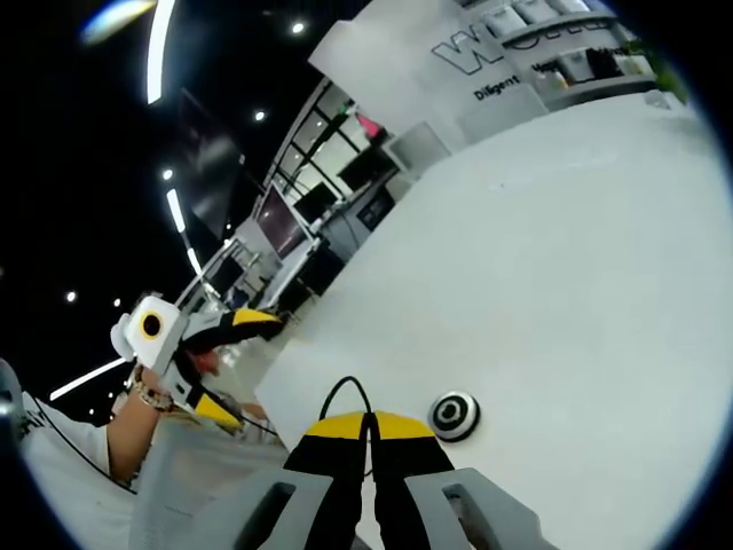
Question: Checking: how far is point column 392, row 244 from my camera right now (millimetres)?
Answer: 598 mm.

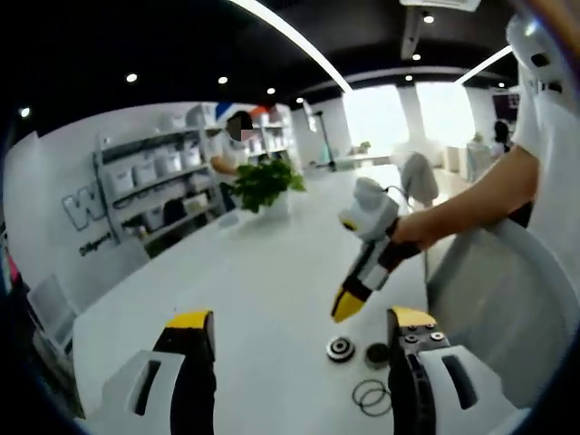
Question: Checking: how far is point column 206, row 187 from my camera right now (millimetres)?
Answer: 2707 mm.

